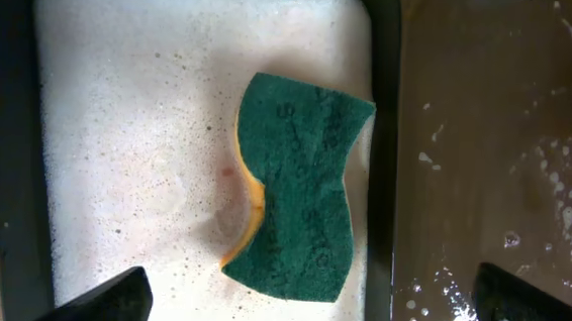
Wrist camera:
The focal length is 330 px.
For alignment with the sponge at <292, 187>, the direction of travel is left.
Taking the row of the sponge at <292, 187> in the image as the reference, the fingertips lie below it.
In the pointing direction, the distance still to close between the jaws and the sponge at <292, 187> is 8 centimetres.
